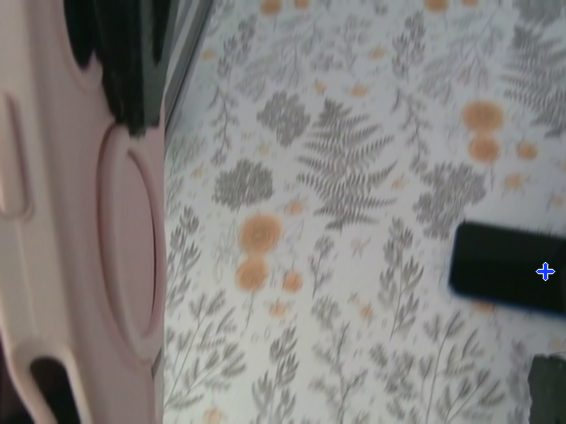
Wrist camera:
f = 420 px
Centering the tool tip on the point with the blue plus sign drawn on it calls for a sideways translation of 17 cm to the right.
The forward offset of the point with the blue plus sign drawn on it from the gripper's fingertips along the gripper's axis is 23 cm.
